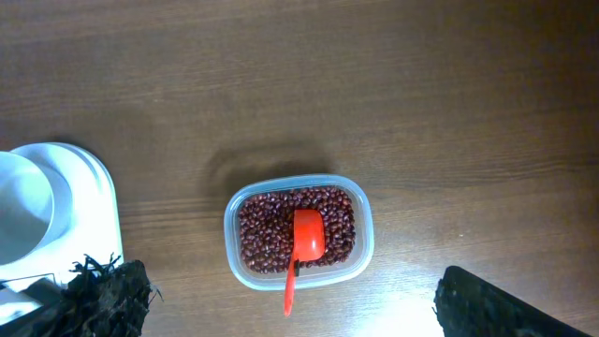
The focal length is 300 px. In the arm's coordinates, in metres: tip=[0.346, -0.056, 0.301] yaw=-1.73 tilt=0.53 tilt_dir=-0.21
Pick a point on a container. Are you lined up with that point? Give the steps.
Container: at (316, 276)
Spot straight below the gripper: (291, 220)
Offset right in the picture ≈ 0.029 m
Offset up in the picture ≈ -0.059 m
Picture right, in the arm's axes = (cos(yaw), sin(yaw)) = (cos(-1.73), sin(-1.73)) = (-0.159, -0.987)
Picture up, in the arm's axes = (-sin(yaw), cos(yaw)) = (0.987, -0.159)
Move = offset right × picture right + offset up × picture up = 0.029 × (-0.159, -0.987) + (-0.059) × (0.987, -0.159) = (-0.063, -0.019) m
New position = tip + move = (0.346, -0.056) + (-0.063, -0.019) = (0.283, -0.075) m
Distance to move = √((-0.063)² + (-0.019)²) = 0.066 m
Lined up (within 0.02 m)? 0.066 ≥ 0.02, so no
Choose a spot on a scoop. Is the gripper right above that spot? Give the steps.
Scoop: at (309, 226)
Spot straight below the gripper: (291, 220)
Offset right in the picture ≈ 0.020 m
Offset up in the picture ≈ -0.004 m
Picture right, in the arm's axes = (cos(yaw), sin(yaw)) = (cos(-1.73), sin(-1.73)) = (-0.159, -0.987)
Picture up, in the arm's axes = (-sin(yaw), cos(yaw)) = (0.987, -0.159)
Move = offset right × picture right + offset up × picture up = 0.020 × (-0.159, -0.987) + (-0.004) × (0.987, -0.159) = (-0.007, -0.019) m
New position = tip + move = (0.346, -0.056) + (-0.007, -0.019) = (0.339, -0.075) m
Distance to move = √((-0.007)² + (-0.019)²) = 0.02025 m
Lined up (within 0.02 m)? 0.02025 ≥ 0.02, so no
